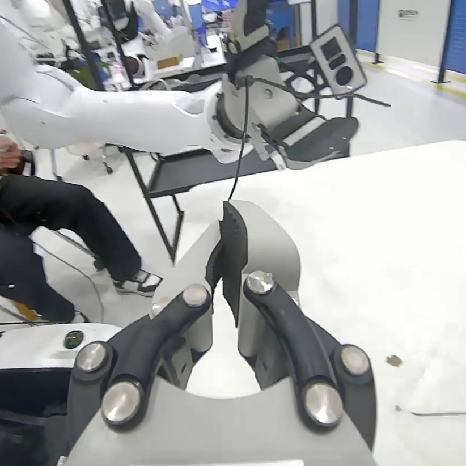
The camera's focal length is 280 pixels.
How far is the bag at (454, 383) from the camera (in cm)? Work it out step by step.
True span ≈ 4.3 cm
Endpoints: (454, 362), (456, 414)
Span in pixels = √((456 − 454)² + (414 − 362)²) = 52 px
Depth = focal length × true span / span in pixels = 280 × 4.3 / 52 = 23.2 cm
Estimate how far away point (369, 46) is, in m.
2.347
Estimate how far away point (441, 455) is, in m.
0.192
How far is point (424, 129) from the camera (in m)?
1.475
